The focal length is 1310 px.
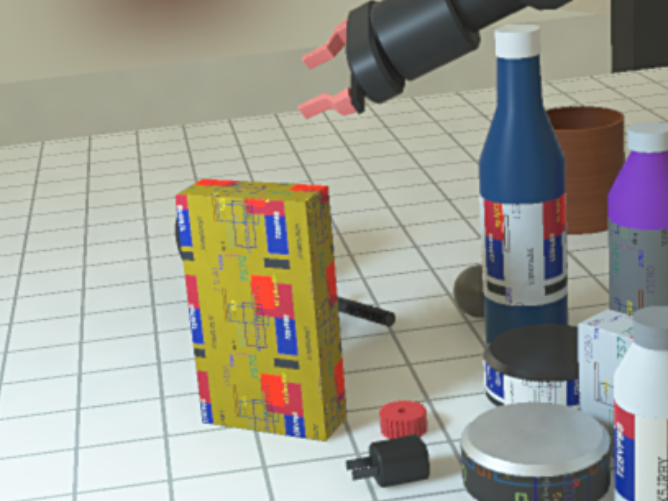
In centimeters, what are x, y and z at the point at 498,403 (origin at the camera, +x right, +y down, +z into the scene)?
(10.7, 10.0, 87.1)

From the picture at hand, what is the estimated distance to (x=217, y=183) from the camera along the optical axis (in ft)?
2.783

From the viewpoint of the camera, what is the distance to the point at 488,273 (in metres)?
0.946

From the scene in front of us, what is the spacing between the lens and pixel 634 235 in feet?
2.991

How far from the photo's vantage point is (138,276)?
1163 mm

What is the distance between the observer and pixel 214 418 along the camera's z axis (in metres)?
0.882

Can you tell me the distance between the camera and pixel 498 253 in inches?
36.67

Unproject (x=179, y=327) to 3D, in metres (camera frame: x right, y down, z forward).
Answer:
(-0.123, 0.062, 1.047)

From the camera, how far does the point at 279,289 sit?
82.5cm

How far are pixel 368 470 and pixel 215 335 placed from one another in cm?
14.2

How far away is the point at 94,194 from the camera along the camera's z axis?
55.58 inches

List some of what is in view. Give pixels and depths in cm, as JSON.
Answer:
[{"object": "bottle", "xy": [522, 196], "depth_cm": 90.9}, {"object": "box", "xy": [263, 306], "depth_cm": 83.4}, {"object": "plug", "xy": [393, 462], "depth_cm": 78.3}]
